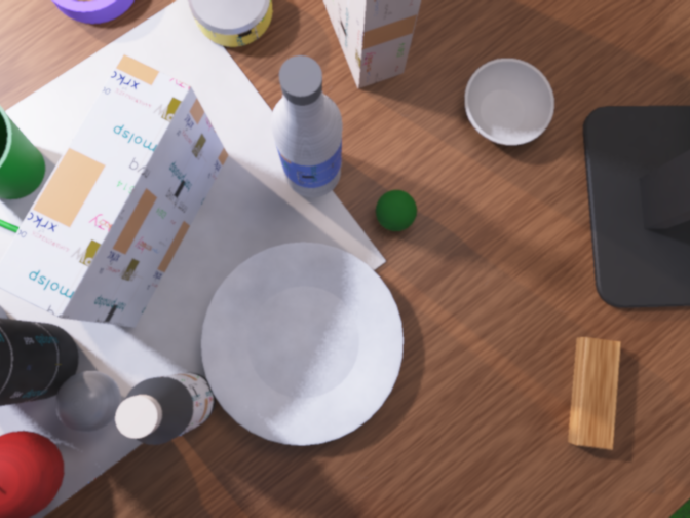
The real-world distance between the plate at pixel (302, 343) and the block at pixel (595, 393) is approximately 30 cm.
The z-distance from the camera to the plate at pixel (302, 343) is 64 cm.
The ball at pixel (87, 401) is at a depth of 58 cm.
